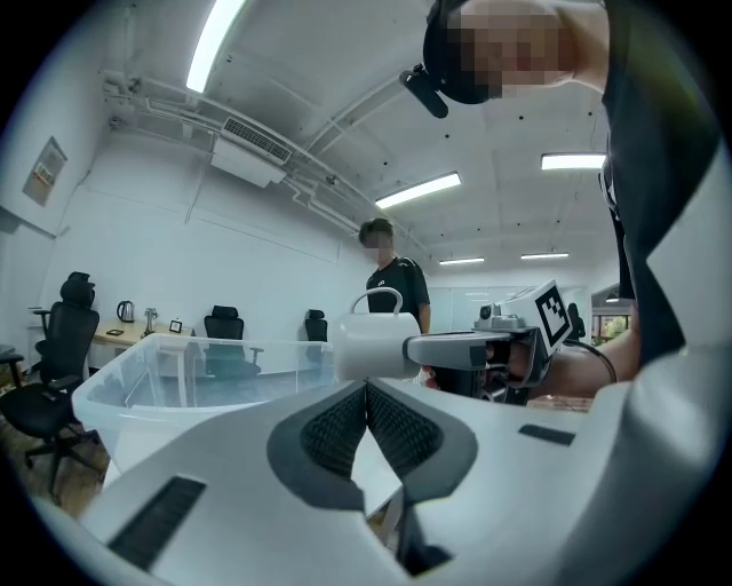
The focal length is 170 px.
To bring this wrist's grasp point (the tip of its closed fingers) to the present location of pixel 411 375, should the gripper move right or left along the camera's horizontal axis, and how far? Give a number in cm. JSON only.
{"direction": "right", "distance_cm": 4.2}

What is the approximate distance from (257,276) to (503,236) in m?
5.566

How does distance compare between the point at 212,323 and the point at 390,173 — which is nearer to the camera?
the point at 212,323

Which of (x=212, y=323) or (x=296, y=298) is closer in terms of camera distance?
(x=212, y=323)

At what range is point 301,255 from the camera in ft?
9.217

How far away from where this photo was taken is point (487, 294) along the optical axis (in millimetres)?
4545

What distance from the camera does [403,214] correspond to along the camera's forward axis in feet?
12.780

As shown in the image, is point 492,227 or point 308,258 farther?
point 492,227

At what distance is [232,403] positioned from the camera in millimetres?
437

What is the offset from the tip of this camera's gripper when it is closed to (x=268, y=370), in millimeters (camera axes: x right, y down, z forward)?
(-354, 219, 424)

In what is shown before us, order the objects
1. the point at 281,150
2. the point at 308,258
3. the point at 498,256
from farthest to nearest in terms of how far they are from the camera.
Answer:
the point at 498,256
the point at 308,258
the point at 281,150

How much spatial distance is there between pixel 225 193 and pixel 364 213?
249.6cm

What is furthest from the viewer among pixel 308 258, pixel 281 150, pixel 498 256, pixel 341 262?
pixel 498 256

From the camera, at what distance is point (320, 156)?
2.309 metres

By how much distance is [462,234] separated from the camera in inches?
173.13

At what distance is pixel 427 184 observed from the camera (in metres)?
1.831

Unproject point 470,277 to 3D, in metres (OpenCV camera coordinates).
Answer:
(3.325, -0.505, 5.009)

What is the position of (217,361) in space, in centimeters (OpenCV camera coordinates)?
(-46.5, 21.3, 42.3)

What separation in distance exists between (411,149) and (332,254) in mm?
2286

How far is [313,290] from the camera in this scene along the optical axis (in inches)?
117.91

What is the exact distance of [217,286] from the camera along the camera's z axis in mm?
1851

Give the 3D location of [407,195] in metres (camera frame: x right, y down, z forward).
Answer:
(0.549, -1.303, 2.076)

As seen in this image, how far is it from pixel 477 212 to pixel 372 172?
2553mm

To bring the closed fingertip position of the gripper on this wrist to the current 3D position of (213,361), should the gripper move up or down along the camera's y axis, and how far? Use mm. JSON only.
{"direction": "down", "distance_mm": 158}

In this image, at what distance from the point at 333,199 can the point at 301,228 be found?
0.782 meters

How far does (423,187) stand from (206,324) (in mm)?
3107

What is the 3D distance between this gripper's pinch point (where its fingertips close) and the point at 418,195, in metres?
2.453
